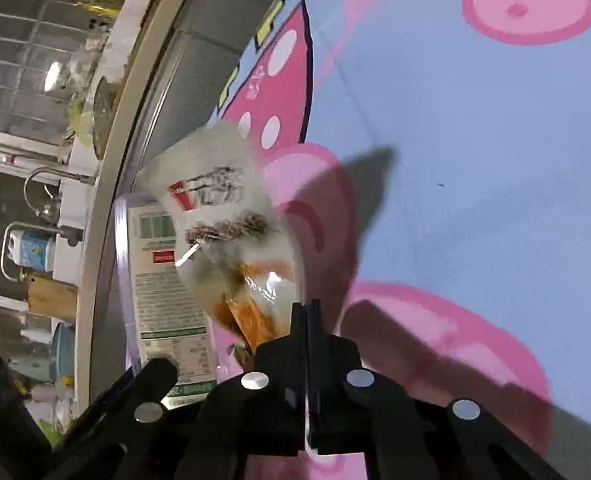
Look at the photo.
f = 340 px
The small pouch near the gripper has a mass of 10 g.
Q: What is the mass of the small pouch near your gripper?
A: 10 g
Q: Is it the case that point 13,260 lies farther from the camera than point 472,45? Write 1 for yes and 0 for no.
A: 1
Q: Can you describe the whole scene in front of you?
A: My black gripper is at the bottom of the view, close to a small pouch with dark print and something orange-brown showing in its lower part. Behind the pouch is a clear package with a printed label, and both are on a blue surface with pink cartoon designs. Off to the left, the view looks tilted and shows a kitchen-like area with curved taps and assorted items.
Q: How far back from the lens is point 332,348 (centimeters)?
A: 9.4cm
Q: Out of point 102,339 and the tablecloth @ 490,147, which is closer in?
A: the tablecloth @ 490,147
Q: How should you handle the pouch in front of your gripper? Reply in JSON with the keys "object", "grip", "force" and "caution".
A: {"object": "small printed pouch", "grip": "pinch it between the fingertips", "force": "gentle", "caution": "avoid squeezing hard, as the film could tear or burst and release its contents"}
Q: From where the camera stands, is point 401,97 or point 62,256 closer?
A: point 401,97
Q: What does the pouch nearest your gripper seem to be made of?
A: It seems to be made of thin, shiny, flexible plastic film.
